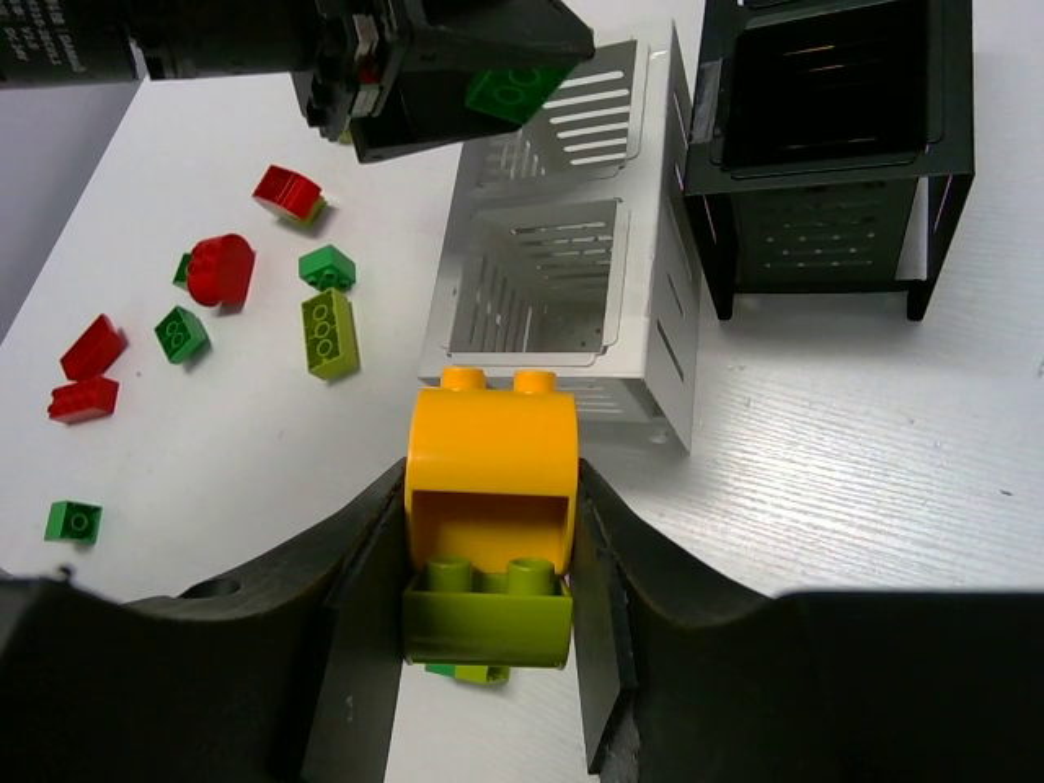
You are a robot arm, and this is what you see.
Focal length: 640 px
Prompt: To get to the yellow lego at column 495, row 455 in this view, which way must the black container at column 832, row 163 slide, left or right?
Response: Left

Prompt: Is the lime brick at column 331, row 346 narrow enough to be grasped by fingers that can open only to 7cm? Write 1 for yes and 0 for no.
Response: 1

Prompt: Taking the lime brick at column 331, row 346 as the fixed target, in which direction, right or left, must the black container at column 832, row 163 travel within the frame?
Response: Left

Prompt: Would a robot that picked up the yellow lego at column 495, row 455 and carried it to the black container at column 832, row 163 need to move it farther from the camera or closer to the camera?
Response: Farther

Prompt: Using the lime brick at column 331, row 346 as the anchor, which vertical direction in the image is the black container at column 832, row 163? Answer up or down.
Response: Up

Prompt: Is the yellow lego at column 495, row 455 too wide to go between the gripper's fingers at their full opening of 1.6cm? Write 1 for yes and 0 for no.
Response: 1

